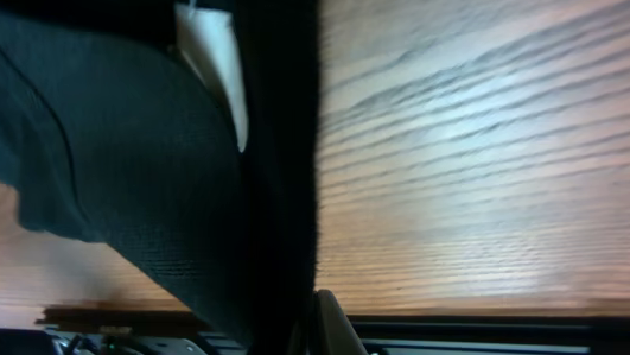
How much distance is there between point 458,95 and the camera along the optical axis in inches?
6.41

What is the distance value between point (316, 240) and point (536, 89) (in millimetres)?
153

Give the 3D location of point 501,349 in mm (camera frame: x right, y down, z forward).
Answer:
(126, 116, 264)

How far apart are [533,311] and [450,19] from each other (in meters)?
0.200

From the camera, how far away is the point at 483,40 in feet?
0.478

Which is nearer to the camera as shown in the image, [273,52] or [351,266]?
[273,52]

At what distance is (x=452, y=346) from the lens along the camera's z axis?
27.5 centimetres

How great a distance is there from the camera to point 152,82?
0.181 metres

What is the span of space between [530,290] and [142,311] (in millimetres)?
356

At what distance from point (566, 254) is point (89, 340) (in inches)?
17.27

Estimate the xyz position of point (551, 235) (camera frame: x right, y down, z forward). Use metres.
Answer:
(0.125, 0.031, 0.206)

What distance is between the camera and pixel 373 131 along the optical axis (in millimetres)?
185

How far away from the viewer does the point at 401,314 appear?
292 millimetres

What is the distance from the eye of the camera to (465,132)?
0.572ft

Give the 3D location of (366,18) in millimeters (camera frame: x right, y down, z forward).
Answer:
(20, -62, 149)

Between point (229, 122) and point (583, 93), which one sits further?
point (229, 122)

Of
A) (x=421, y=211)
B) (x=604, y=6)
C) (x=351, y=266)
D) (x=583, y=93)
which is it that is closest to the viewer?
(x=604, y=6)

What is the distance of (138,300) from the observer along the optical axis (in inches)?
15.14

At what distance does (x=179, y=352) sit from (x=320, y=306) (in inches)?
14.10

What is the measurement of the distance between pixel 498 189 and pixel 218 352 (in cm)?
30.8

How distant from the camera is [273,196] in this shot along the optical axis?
0.217m

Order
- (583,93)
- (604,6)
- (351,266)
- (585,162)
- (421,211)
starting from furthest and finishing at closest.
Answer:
(351,266)
(421,211)
(585,162)
(583,93)
(604,6)

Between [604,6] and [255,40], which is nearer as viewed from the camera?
[604,6]
